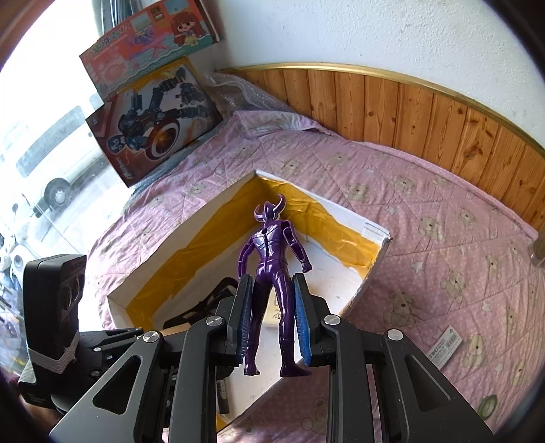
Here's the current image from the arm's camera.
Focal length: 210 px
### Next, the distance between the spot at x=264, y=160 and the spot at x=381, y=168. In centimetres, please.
31.3 centimeters

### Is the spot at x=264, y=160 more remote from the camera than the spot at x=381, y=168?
yes

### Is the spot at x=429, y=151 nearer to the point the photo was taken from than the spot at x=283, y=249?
no

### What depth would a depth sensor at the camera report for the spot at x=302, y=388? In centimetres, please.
21.3 centimeters

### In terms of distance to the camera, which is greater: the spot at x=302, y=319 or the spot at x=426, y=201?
the spot at x=426, y=201

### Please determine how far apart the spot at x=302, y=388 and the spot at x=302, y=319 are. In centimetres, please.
22.0 centimeters

